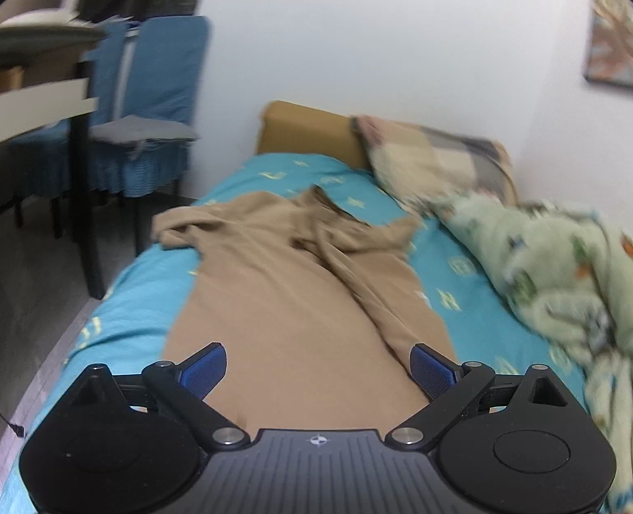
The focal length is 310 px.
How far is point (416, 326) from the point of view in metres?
0.359

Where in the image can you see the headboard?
[308, 129]

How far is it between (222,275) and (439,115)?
1.120m

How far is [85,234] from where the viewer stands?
2.155ft

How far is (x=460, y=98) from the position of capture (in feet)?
3.386

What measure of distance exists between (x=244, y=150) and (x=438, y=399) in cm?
126.0

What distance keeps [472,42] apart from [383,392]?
133.6 cm

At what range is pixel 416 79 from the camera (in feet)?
3.326

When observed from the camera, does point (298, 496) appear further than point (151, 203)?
No

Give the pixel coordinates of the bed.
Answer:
[132, 299]

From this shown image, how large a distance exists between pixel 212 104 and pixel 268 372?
3.888 ft

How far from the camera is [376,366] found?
0.302 m

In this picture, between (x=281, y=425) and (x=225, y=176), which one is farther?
(x=225, y=176)

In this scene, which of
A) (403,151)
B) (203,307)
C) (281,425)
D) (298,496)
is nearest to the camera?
(298,496)

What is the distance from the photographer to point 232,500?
0.038 metres

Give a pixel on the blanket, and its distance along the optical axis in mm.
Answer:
(563, 267), 437 mm

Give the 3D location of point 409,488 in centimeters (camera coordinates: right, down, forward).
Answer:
(1.7, 4.1, 4.1)

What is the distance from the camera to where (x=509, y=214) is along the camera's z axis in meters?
0.599

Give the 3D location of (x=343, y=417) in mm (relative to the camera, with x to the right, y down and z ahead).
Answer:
(24, 140, 242)

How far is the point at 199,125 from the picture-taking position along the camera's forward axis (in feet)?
3.765

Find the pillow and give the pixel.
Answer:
(431, 160)
